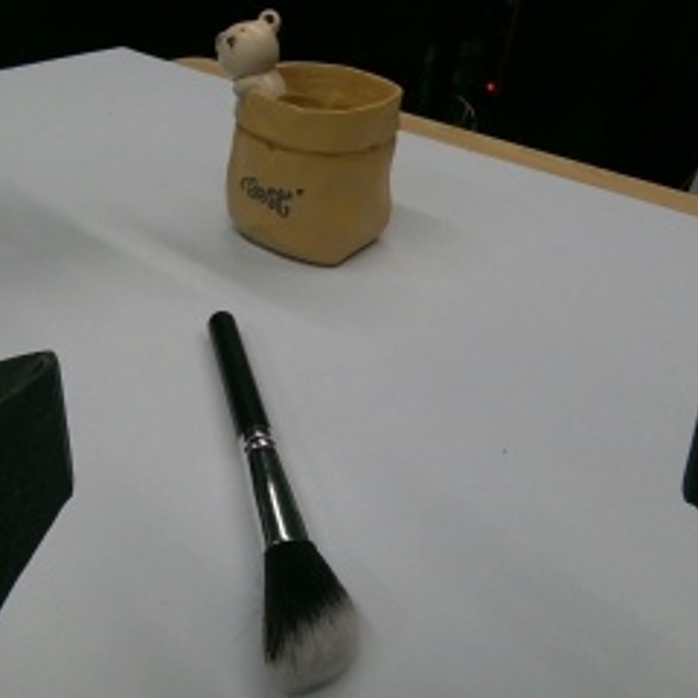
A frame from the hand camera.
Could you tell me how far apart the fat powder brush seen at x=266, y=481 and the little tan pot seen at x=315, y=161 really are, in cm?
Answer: around 15.2 centimetres
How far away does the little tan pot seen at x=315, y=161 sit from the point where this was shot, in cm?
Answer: around 27.9 centimetres
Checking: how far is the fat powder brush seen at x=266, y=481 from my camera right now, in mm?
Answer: around 189 millimetres
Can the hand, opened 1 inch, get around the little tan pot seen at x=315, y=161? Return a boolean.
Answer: false
